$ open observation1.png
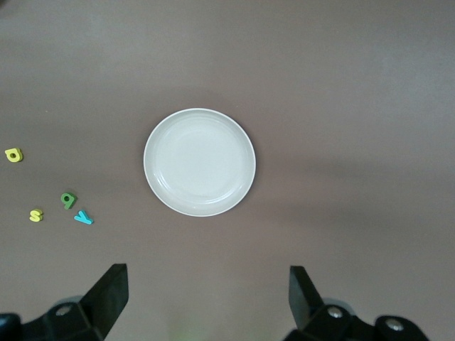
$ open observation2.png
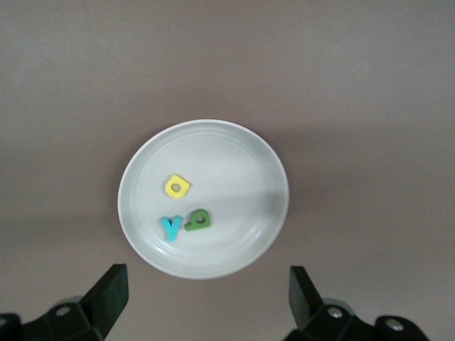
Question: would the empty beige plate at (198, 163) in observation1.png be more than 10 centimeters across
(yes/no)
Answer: yes

